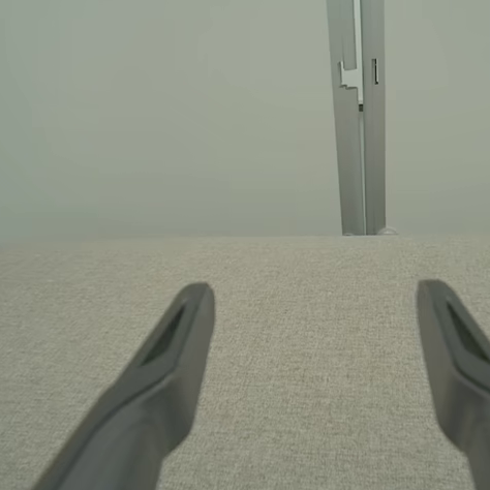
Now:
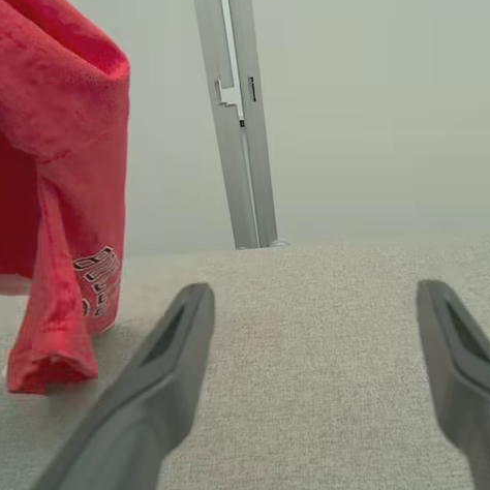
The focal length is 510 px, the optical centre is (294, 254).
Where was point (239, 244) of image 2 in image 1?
[345, 229]
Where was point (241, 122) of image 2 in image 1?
[360, 106]
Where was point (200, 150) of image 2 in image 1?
[316, 132]
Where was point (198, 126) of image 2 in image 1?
[317, 108]
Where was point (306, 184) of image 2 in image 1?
[422, 173]
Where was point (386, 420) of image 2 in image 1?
out of view
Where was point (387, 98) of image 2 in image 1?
out of view
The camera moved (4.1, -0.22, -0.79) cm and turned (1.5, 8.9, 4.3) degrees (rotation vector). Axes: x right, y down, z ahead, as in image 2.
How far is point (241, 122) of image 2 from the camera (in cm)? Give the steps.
Match in image 1: (360, 106)
Lens distortion: small
Without the rotation = (360, 106) rotated by (-1.5, -8.9, -4.3) degrees = (270, 120)
Disparity in x = 270 - 241 = 29 px
Pixels from centre = 270 - 294 = -24 px
Depth = (focal length × move right - pixels from centre × move ahead) / disparity = (510 × 4.1 - (-24) × (-0.79)) / 29 = (2091 - 18.96) / 29 = 2072.04 / 29 = 71.4 cm
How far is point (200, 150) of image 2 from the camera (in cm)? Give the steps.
Match in image 1: (316, 132)
Lens distortion: small
Without the rotation = (316, 132) rotated by (-1.5, -8.9, -4.3) degrees = (228, 147)
Disparity in x = 228 - 200 = 28 px
Pixels from centre = 228 - 294 = -66 px
Depth = (focal length × move right - pixels from centre × move ahead) / disparity = (510 × 4.1 - (-66) × (-0.79)) / 28 = (2091 - 52.14) / 28 = 2038.86 / 28 = 72.8 cm
